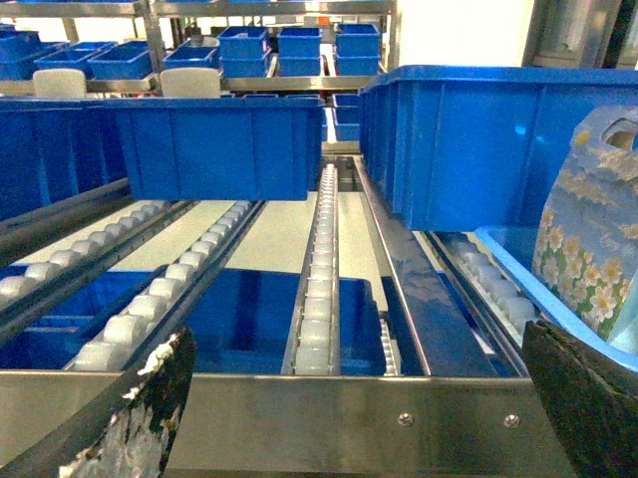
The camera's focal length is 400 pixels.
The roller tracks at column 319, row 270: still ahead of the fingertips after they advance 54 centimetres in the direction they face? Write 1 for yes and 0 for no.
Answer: 0
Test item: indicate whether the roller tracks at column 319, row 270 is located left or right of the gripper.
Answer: left
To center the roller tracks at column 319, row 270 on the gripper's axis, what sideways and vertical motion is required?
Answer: left by 1.4 centimetres, down by 16.6 centimetres
